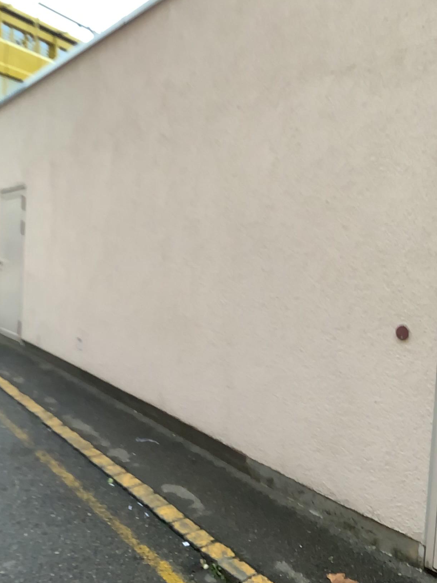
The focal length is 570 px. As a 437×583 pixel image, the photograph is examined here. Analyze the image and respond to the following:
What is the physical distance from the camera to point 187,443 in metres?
4.23

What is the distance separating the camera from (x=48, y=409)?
4.91 meters

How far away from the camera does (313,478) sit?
3258 mm

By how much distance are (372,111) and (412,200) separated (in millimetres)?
545

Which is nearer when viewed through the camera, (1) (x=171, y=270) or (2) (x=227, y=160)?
(2) (x=227, y=160)

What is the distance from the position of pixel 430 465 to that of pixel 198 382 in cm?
191

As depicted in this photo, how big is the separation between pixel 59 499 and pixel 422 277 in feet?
7.60

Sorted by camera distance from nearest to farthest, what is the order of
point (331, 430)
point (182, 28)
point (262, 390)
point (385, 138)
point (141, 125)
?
point (385, 138), point (331, 430), point (262, 390), point (182, 28), point (141, 125)

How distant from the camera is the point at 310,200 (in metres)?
3.29

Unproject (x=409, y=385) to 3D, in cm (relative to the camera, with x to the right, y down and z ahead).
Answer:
(91, 44, 275)

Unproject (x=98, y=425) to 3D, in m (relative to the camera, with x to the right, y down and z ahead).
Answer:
(-0.96, 1.07, 4.58)

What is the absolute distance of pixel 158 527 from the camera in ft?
9.95

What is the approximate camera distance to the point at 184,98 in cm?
432

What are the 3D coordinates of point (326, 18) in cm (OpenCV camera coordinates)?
(61, -153, 323)

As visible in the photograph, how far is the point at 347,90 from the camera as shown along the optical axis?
3.09 m

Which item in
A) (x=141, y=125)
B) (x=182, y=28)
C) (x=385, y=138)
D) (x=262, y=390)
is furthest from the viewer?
(x=141, y=125)

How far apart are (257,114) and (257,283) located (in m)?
1.08

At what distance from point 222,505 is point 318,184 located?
1898 mm

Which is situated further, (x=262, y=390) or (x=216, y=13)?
(x=216, y=13)

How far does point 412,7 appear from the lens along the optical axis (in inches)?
109

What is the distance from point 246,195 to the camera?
375 cm

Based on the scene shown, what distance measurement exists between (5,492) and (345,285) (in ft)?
7.43

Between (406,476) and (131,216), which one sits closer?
(406,476)
